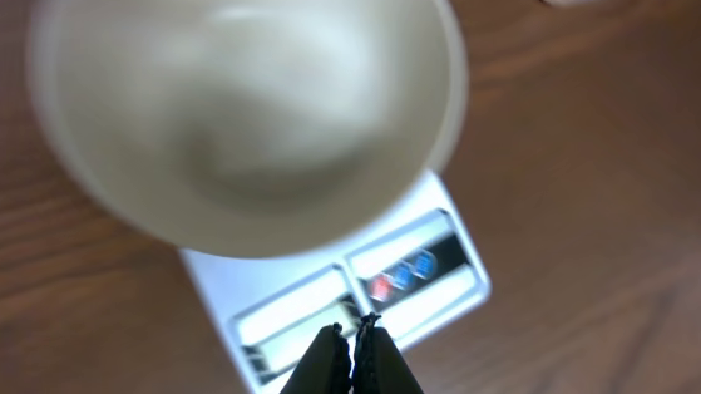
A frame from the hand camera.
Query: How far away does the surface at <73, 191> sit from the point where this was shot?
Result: Approximately 9.5 inches.
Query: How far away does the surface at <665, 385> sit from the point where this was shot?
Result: Approximately 10.4 inches.
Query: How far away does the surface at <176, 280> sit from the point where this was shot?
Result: Approximately 9.4 inches.
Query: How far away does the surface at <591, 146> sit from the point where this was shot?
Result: Approximately 11.7 inches.
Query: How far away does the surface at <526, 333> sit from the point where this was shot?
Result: Approximately 10.2 inches.
